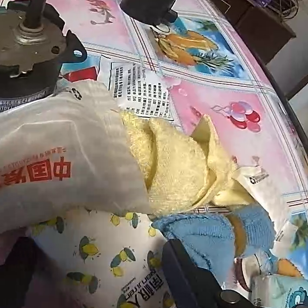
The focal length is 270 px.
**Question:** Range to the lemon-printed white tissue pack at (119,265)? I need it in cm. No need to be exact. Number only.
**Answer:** 11

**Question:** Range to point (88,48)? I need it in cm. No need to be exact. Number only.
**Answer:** 22

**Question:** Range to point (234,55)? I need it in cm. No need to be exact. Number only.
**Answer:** 33

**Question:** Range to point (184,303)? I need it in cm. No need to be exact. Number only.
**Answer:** 8

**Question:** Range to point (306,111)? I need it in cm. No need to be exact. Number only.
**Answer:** 121

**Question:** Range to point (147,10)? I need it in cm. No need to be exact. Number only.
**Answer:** 29

